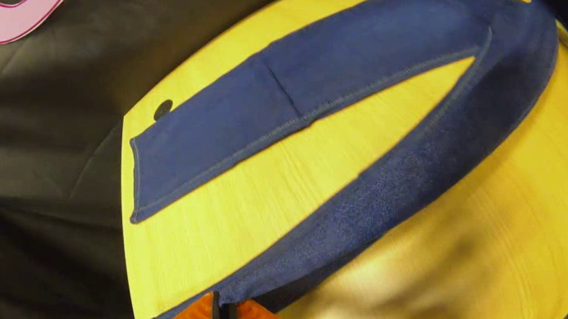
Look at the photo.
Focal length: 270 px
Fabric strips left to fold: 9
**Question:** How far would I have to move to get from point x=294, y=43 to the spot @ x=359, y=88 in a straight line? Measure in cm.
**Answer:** 16.8 centimeters

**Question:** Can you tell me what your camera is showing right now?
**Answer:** A long dark blue piece of fabric with stitched edges lies curved across a yellow wooden surface, with dark material beyond its edge and orange gripper parts at the bottom.

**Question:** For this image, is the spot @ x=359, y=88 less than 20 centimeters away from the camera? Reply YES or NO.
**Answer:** NO

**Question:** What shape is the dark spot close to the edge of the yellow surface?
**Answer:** Round, like an oval

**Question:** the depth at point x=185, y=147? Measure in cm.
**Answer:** 38.9 centimeters

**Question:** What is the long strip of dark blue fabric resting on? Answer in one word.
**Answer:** Table

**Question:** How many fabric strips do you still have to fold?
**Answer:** I still have 9 fabric strips to fold.

